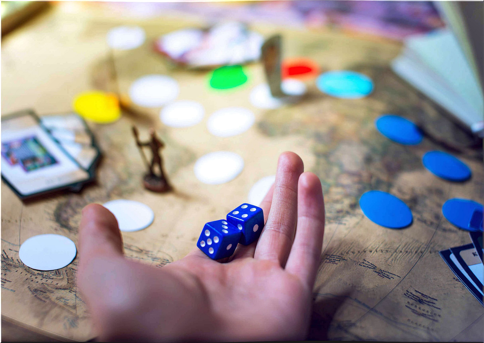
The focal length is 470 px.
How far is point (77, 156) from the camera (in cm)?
27.2
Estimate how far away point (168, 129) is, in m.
0.302
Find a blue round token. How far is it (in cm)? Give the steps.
Pixel: (344, 84)
Edges: (316, 81), (373, 86)
Apparent span = √((373 − 316)² + (86 − 81)²) = 57 px
Actual span ≈ 4.2 cm
Depth = focal length × actual span ÷ apparent span = 470 × 4.2 ÷ 57 = 34.6 cm
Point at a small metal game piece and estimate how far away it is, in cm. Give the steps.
Pixel: (155, 160)
Edges: (135, 126), (160, 192)
Apparent span = √((160 − 135)² + (192 − 126)²) = 71 px
Actual span ≈ 3.9 cm
Depth = focal length × actual span ÷ apparent span = 470 × 3.9 ÷ 71 = 25.8 cm
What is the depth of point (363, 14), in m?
0.431
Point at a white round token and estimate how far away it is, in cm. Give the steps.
Pixel: (47, 252)
Edges: (18, 253), (76, 250)
Apparent span = √((76 − 18)² + (253 − 250)²) = 58 px
Actual span ≈ 2.8 cm
Depth = focal length × actual span ÷ apparent span = 470 × 2.8 ÷ 58 = 22.7 cm
